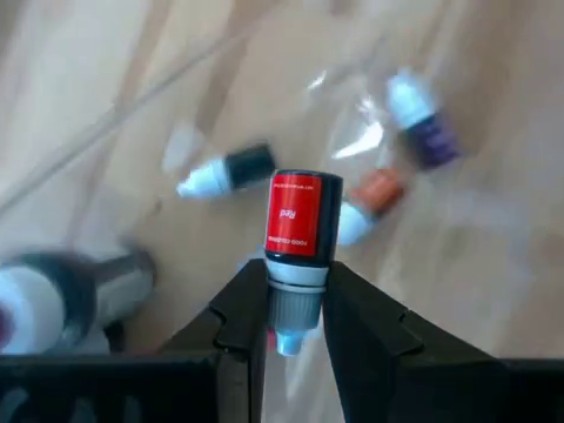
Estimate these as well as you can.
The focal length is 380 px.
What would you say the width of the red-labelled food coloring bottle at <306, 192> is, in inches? 0.6 inches.
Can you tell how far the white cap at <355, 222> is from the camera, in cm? 17.6 centimetres.
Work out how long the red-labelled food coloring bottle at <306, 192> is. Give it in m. 0.046 metres.
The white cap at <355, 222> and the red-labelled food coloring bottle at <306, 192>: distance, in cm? 9.3 centimetres.
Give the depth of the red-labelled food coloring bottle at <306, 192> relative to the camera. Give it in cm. 9.0 centimetres.
